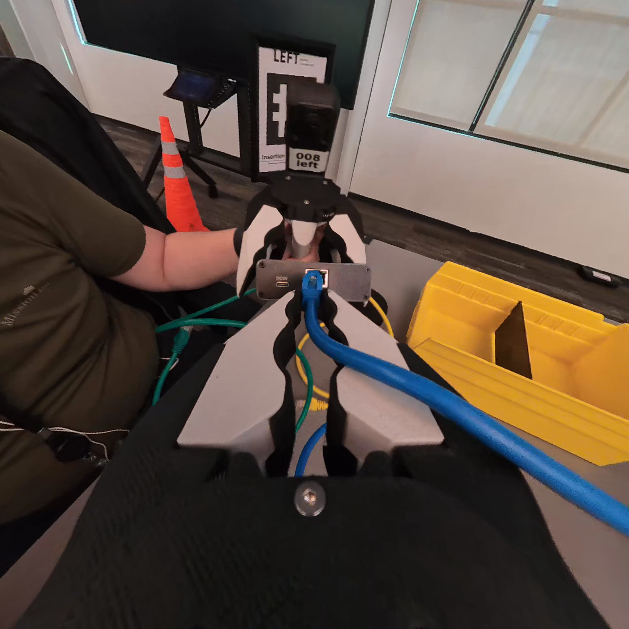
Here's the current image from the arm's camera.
How far away from the viewer does the orange cone at (177, 183) sit?
[1] 7.9 feet [2] 5.2 feet
2
What's the z-distance of the surface at (167, 327) from the camera?
[1] 0.6 feet [2] 1.4 feet [3] 6.2 feet [4] 2.9 feet
2
Say the depth of the blue plug at (312, 282).
[1] 0.5 feet [2] 1.0 feet
1
Which is at less depth: the surface at (567, 148) or the surface at (468, 318)?
[1] the surface at (468, 318) [2] the surface at (567, 148)
1
is the surface at (230, 201) further away than 10 feet from cam
[1] Yes [2] No
2
So is the surface at (616, 49) further from the camera than 11 feet, would you say?
[1] No [2] Yes
1
How far does the orange cone at (177, 183) sit from the blue plug at (312, 282)?
[1] 2.7 feet [2] 0.6 feet [3] 1.2 feet [4] 5.9 feet
4
What's the 3D distance the surface at (230, 201) to the surface at (567, 148)?
[1] 8.9 feet [2] 14.4 feet
1
